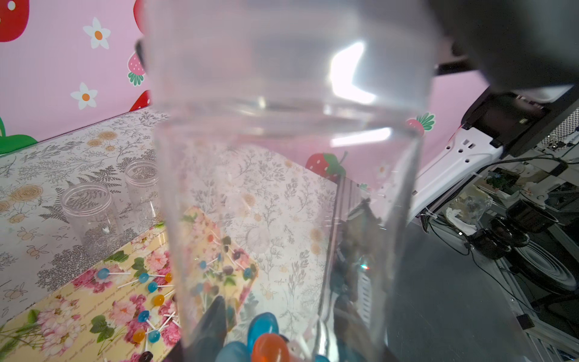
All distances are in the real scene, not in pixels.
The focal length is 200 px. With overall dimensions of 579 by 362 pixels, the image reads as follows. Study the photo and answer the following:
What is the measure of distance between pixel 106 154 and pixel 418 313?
2.621 ft

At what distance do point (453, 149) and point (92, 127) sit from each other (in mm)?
823

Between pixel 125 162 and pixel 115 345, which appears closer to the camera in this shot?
pixel 115 345

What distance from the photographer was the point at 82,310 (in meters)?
0.285

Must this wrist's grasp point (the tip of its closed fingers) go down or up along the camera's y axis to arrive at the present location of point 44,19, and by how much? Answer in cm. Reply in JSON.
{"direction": "up", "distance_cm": 36.8}

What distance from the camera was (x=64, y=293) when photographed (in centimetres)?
28.9

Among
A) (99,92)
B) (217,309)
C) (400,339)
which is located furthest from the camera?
(99,92)

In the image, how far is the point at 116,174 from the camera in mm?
464

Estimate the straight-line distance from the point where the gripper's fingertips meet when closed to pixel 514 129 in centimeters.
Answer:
39.3

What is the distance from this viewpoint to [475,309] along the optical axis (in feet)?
1.594

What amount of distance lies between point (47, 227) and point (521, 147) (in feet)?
2.458

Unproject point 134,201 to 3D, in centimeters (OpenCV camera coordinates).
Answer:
(-31.3, 2.6, 43.0)

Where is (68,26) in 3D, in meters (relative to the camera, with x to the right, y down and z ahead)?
(-0.469, -0.331, 0.443)

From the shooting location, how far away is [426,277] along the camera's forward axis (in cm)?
50.9

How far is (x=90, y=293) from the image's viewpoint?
0.301m

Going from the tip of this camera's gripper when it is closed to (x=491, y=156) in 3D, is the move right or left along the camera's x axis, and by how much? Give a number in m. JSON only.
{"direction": "right", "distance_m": 0.313}

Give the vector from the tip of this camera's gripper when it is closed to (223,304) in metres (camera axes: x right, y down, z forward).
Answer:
(-0.066, 0.071, 0.131)

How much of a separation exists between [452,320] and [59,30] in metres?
1.039

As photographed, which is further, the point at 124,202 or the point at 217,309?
the point at 124,202

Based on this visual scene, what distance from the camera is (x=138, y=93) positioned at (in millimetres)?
651

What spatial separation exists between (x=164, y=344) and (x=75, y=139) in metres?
0.516

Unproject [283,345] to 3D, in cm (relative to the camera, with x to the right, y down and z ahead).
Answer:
(0.0, 5.2, 7.1)

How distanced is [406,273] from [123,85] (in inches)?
36.32

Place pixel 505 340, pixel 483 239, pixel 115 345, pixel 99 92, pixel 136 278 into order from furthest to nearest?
pixel 483 239 → pixel 99 92 → pixel 505 340 → pixel 136 278 → pixel 115 345

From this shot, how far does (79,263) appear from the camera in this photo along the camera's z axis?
0.326 meters

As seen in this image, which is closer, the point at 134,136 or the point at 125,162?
the point at 125,162

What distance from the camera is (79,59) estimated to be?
1.571ft
